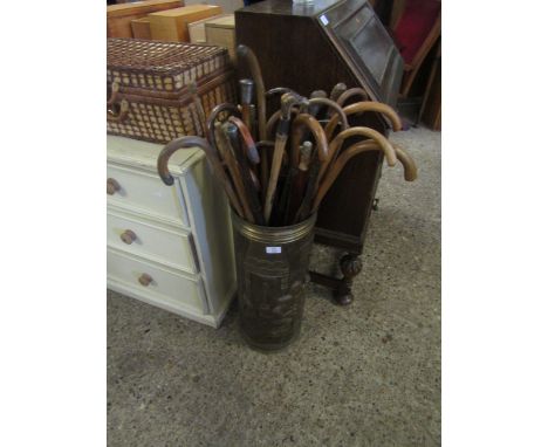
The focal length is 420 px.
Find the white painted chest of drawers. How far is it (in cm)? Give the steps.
Location: (168, 232)
Opposite edges: (128, 138), (205, 323)
Span in pixels = sqrt((205 - 128)^2 + (323 - 138)^2) = 200 px
Actual span ≈ 62.9 cm
Distance from the camera = focal length * actual span / span in pixels = 420 * 62.9 / 200 = 132.1 cm
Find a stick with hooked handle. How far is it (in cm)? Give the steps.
Location: (210, 159)
Opposite edges: (165, 145), (242, 210)
Span in pixels = sqrt((242 - 165)^2 + (210 - 145)^2) = 101 px
Actual span ≈ 23.4 cm
Distance from the camera = focal length * actual span / span in pixels = 420 * 23.4 / 101 = 97.3 cm
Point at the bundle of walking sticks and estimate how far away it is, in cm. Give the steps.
Location: (285, 146)
Opposite edges: (158, 158), (399, 128)
Span in pixels = sqrt((399 - 158)^2 + (158 - 128)^2) = 243 px
Actual span ≈ 60.1 cm
Distance from the camera = focal length * actual span / span in pixels = 420 * 60.1 / 243 = 103.9 cm
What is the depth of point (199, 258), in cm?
130.7
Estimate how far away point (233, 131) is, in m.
0.923
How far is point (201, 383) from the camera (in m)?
1.370
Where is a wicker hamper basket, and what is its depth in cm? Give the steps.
Location: (163, 87)
Opposite edges: (108, 97), (232, 75)
Span in pixels = sqrt((232 - 108)^2 + (97 - 75)^2) = 126 px
Actual span ≈ 35.2 cm
Distance from the camera = focal length * actual span / span in pixels = 420 * 35.2 / 126 = 117.3 cm
